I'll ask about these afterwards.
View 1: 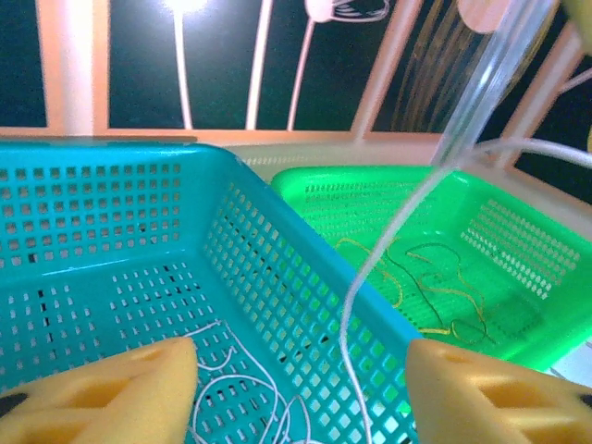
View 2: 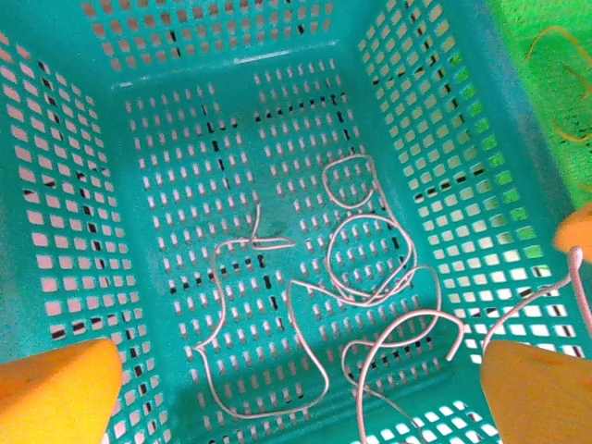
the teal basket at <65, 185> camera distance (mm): 191
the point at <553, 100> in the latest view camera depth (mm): 311
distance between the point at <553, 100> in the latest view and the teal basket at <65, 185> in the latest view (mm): 373
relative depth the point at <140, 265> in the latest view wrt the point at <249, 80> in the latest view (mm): -41
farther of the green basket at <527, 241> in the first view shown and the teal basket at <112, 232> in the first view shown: green basket
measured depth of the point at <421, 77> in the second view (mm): 233
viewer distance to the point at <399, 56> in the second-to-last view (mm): 472
